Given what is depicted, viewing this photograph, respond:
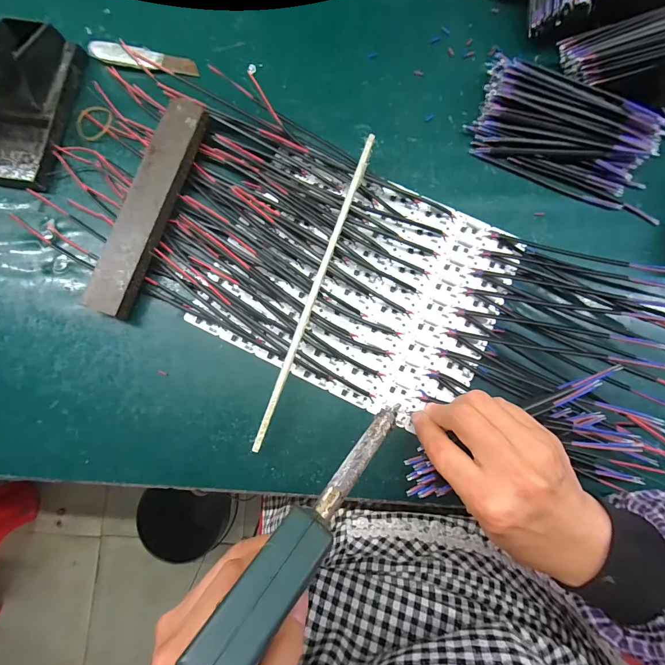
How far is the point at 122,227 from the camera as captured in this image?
0.928ft

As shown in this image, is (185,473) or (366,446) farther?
(185,473)

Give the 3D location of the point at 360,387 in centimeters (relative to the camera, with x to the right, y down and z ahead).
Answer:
(2.3, 4.6, 28.1)

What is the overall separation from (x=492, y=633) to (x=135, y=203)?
1.339 ft

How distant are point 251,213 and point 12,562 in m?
1.159

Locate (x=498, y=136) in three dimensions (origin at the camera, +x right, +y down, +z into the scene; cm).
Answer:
(15.3, -18.2, 31.1)

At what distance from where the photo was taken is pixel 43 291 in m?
0.289

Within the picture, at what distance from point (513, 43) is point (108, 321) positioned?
0.471 metres

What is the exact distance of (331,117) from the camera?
0.320m

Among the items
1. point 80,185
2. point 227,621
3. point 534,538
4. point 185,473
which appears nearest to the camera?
point 227,621

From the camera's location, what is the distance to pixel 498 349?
0.943ft

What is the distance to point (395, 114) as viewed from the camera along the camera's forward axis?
0.323 meters

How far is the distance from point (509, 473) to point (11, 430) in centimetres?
37.8

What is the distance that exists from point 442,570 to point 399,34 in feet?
1.626

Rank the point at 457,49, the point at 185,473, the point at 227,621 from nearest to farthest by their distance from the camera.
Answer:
the point at 227,621, the point at 185,473, the point at 457,49

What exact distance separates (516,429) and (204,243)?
27.9cm

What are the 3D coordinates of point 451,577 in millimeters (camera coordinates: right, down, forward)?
(96, 198, 273)

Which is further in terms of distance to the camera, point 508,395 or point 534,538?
point 508,395

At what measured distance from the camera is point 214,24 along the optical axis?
12.82 inches

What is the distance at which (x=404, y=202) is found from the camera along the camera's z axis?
30.8 centimetres

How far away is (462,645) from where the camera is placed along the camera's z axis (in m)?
0.201

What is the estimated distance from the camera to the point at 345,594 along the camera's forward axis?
25.9 centimetres

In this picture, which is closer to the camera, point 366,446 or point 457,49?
point 366,446
